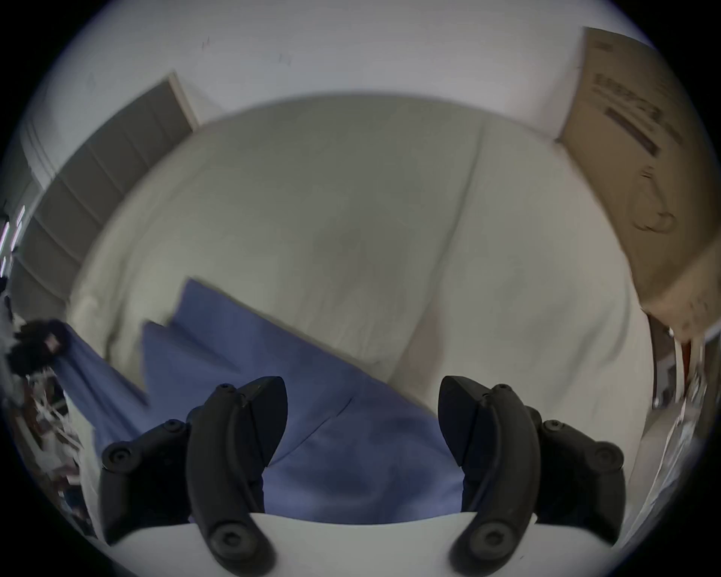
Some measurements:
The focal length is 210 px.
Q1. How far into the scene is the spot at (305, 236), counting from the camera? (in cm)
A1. It's about 19.4 cm away.

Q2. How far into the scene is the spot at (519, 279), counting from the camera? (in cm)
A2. It's about 16.2 cm away.

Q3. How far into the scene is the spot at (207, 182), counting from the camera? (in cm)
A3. It's about 26.7 cm away.

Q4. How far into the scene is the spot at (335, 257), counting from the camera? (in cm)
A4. It's about 18.1 cm away.

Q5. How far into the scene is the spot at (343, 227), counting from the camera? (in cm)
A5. It's about 19.6 cm away.

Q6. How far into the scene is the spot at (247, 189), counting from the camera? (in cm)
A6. It's about 23.9 cm away.

